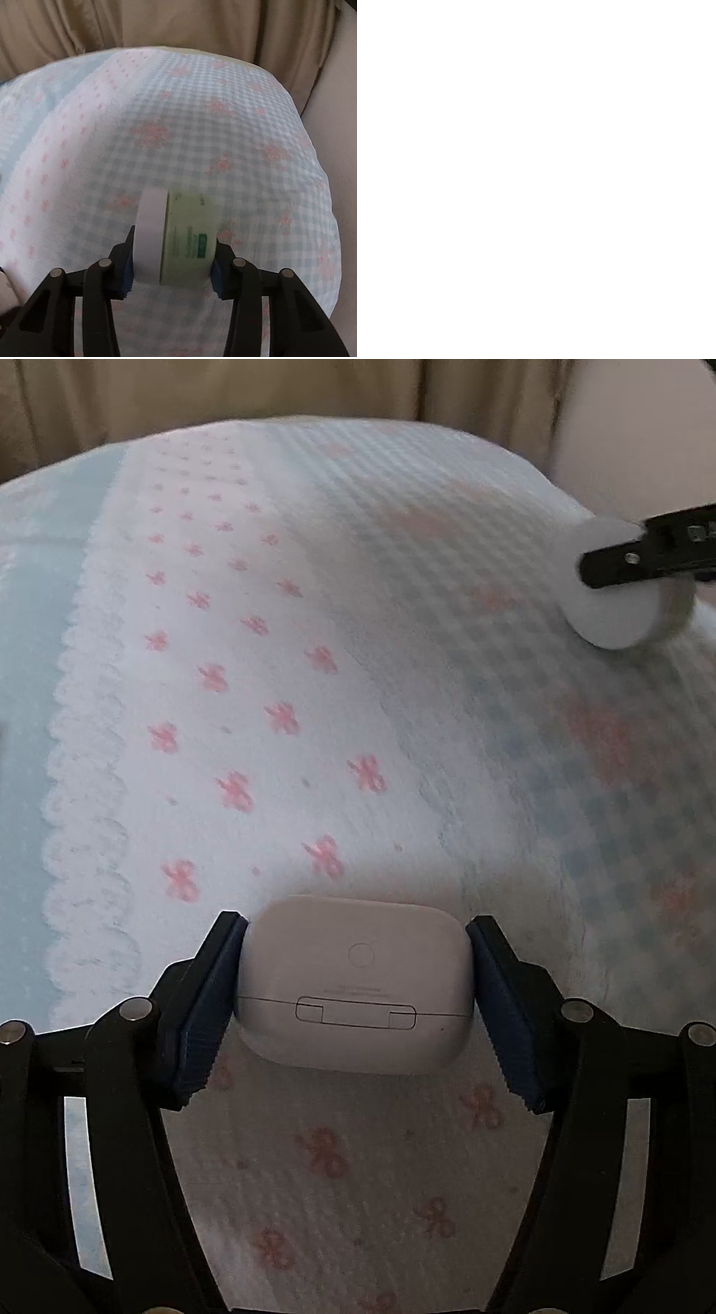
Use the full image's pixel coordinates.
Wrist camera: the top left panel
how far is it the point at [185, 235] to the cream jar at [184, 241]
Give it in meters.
Roughly 0.004 meters

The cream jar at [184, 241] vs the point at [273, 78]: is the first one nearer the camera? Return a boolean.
True

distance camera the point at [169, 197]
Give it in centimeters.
Roughly 9.8 centimeters

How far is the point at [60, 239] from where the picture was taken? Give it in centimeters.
Roughly 15.0 centimeters

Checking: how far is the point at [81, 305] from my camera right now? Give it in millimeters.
Roughly 106 millimeters

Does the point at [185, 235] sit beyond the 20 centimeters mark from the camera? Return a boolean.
False

